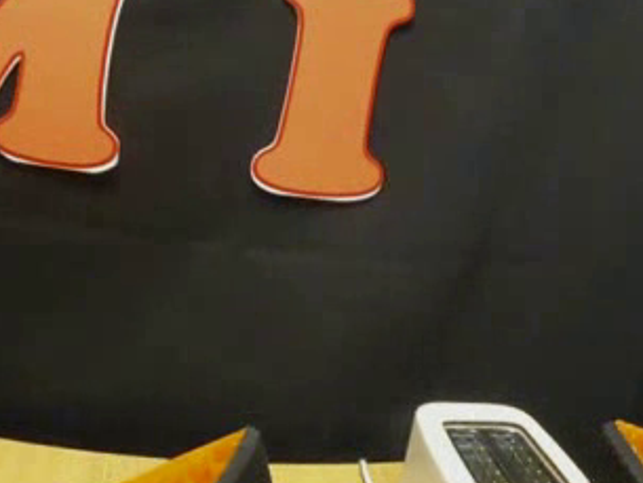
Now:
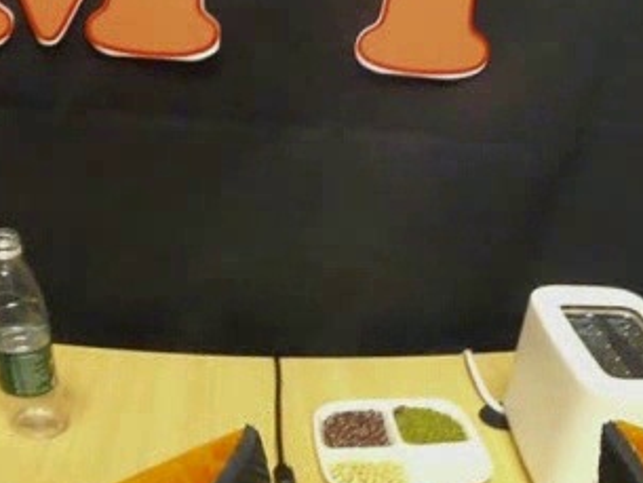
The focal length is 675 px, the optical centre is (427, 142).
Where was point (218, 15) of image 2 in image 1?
[117, 130]
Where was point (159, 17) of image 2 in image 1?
[61, 128]
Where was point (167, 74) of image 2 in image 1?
[68, 183]
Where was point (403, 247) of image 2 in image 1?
[294, 360]
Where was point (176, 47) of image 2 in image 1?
[76, 159]
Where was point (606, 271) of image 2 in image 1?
[493, 388]
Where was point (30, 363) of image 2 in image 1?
out of view
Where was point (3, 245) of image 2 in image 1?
out of view
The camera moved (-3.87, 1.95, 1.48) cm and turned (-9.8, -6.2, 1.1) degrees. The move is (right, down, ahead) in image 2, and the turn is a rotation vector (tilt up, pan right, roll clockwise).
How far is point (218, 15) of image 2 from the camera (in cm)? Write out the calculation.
In image 1: (117, 130)
Lens distortion: too large to triangulate
Estimated depth: about 64.9 cm
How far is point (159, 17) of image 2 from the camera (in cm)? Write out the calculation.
In image 1: (61, 128)
Lens distortion: too large to triangulate
Estimated depth: about 63.3 cm
